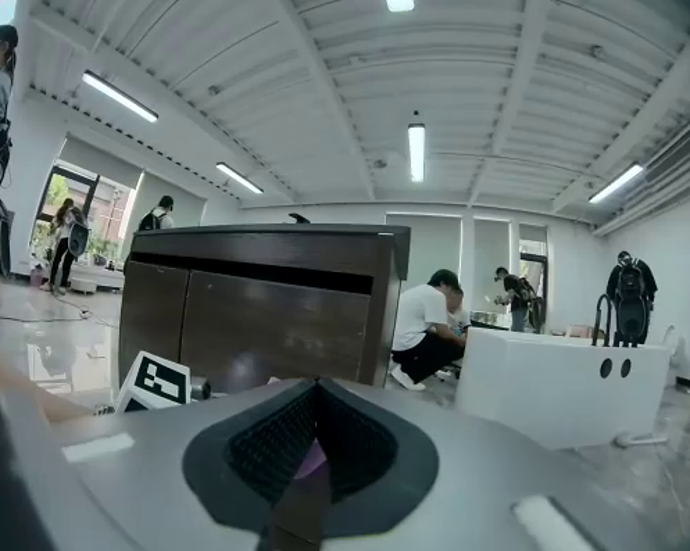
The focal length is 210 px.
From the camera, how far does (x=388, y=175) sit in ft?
11.843

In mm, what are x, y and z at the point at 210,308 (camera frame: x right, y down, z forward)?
(-243, 62, 333)

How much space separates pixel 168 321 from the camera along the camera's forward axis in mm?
367

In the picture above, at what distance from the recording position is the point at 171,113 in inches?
76.73

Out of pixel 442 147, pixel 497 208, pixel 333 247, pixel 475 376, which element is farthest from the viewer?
pixel 497 208

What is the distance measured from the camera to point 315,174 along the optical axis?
3.822 meters

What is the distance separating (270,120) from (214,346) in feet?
10.543

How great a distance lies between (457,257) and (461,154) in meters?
1.992

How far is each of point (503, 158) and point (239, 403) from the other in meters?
3.772

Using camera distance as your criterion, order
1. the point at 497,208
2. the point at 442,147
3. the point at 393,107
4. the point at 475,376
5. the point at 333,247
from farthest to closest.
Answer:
the point at 497,208
the point at 442,147
the point at 393,107
the point at 475,376
the point at 333,247

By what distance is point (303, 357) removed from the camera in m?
0.270

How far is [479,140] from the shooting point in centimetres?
234.8

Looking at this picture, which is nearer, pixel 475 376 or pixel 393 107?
pixel 475 376

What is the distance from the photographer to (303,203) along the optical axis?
4.745 metres

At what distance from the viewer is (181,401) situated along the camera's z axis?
145mm

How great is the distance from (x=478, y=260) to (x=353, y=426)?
4606mm

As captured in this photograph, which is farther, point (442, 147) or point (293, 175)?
point (293, 175)

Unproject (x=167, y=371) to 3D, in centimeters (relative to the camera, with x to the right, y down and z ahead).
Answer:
(-18.5, 10.4, 16.5)

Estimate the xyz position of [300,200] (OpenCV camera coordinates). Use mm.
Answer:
(-1036, -1796, 4759)

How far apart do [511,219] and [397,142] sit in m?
2.881

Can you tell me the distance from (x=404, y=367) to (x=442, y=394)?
0.389 m

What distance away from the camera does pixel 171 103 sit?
168.3cm

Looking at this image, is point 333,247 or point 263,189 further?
point 263,189
